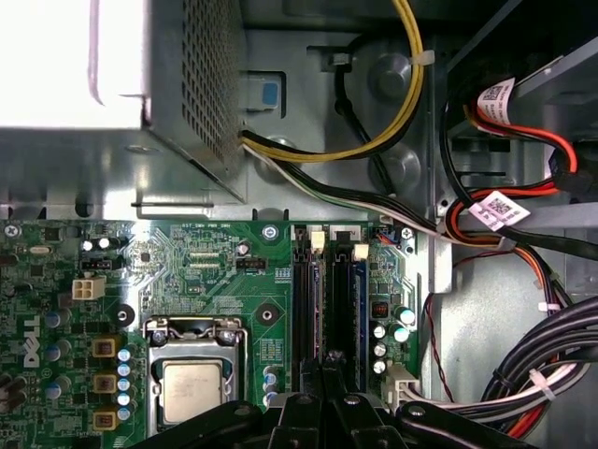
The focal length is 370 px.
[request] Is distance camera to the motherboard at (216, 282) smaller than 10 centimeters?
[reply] No
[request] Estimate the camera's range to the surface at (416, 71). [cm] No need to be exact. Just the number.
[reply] 14
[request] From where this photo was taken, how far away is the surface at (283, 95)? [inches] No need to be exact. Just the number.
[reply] 8
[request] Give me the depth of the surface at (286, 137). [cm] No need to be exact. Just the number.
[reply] 21
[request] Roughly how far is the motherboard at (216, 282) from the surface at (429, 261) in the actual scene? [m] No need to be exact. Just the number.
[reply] 0.12
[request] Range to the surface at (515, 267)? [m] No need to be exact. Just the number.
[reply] 0.22
